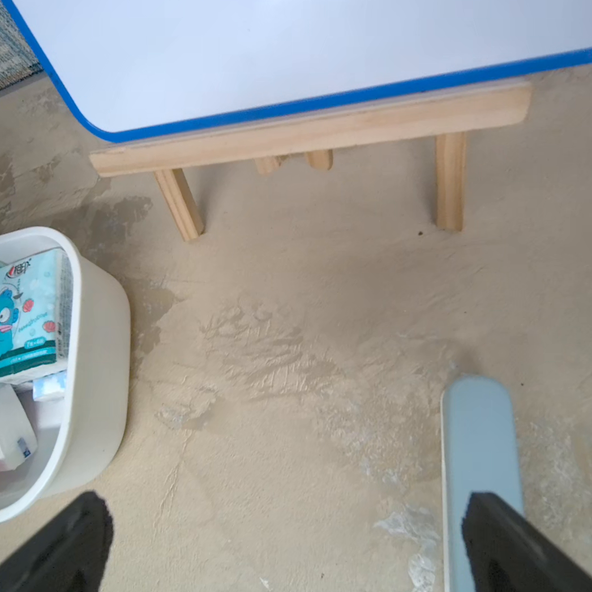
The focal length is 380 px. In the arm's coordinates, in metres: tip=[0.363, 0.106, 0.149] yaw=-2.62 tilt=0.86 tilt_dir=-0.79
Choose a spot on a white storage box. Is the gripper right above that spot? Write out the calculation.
White storage box: at (78, 424)
Spot straight below the gripper: (356, 483)
Error right in the picture ≈ -0.148 m
Error up in the picture ≈ 0.027 m
Picture right, in the arm's axes = (cos(yaw), sin(yaw)) = (cos(-2.62), sin(-2.62)) = (-0.867, -0.498)
Picture up, in the arm's axes = (-sin(yaw), cos(yaw)) = (0.498, -0.867)
Move = error right × picture right + error up × picture up = -0.148 × (-0.867, -0.498) + 0.027 × (0.498, -0.867) = (0.142, 0.050) m
Goal = tip + move = (0.363, 0.106) + (0.142, 0.050) = (0.505, 0.156) m
Length of the move = √(0.142² + 0.050²) = 0.151 m
Lined up (within 0.02 m)? 0.151 ≥ 0.02, so no
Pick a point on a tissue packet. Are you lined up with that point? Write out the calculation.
Tissue packet: at (29, 304)
Spot straight below the gripper: (356, 483)
Error right in the picture ≈ -0.194 m
Error up in the picture ≈ 0.095 m
Picture right, in the arm's axes = (cos(yaw), sin(yaw)) = (cos(-2.62), sin(-2.62)) = (-0.867, -0.498)
Picture up, in the arm's axes = (-sin(yaw), cos(yaw)) = (0.498, -0.867)
Move = error right × picture right + error up × picture up = -0.194 × (-0.867, -0.498) + 0.095 × (0.498, -0.867) = (0.216, 0.014) m
Goal = tip + move = (0.363, 0.106) + (0.216, 0.014) = (0.579, 0.120) m
Length of the move = √(0.216² + 0.014²) = 0.216 m
Lined up (within 0.02 m)? 0.216 ≥ 0.02, so no
